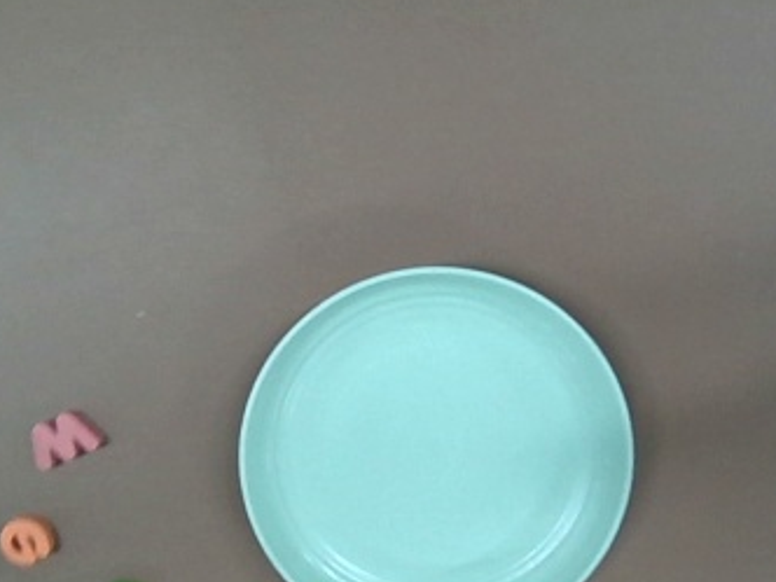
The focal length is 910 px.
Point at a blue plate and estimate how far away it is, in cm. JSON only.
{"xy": [440, 442], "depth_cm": 47.5}
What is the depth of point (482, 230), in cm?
45.6
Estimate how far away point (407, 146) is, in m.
0.447
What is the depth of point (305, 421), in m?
0.468
